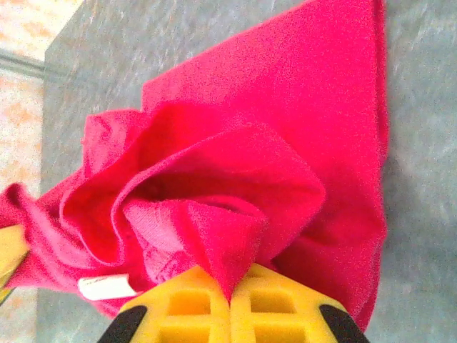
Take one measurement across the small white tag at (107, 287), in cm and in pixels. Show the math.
True size ≈ 1.2 cm
Edges: (106, 275), (108, 298)
Size in the image = √((108 − 106)² + (298 − 275)²) = 23 px
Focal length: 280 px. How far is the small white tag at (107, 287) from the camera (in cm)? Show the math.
Depth = focal length × true size ÷ size in the image = 280 × 1.2 ÷ 23 = 14.6 cm
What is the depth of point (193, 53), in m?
0.277
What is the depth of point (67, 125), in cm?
51.1
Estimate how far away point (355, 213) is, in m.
0.152
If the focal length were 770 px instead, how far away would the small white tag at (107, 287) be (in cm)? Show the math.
Depth = focal length × true size ÷ size in the image = 770 × 1.2 ÷ 23 = 40.2 cm
